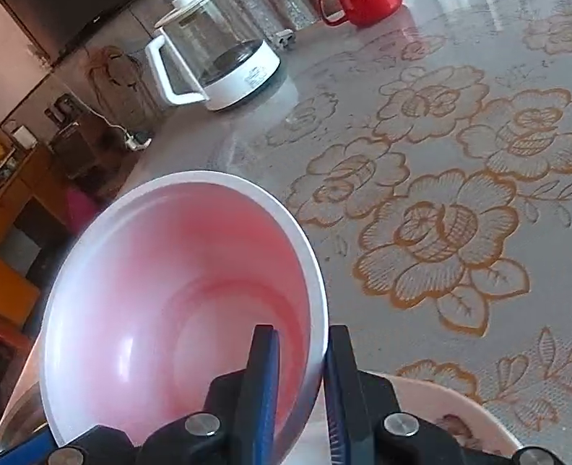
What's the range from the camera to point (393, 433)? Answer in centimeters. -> Somewhere near 7.6 centimeters.
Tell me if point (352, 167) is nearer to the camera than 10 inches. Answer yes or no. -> no
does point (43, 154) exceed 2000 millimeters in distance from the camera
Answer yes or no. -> yes
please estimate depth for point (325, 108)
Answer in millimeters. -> I'd estimate 477 millimeters.
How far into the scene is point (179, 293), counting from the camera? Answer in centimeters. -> The camera is 18.7 centimeters from point (179, 293).
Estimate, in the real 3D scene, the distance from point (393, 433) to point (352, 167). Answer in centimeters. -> I'd say 31.7 centimeters.
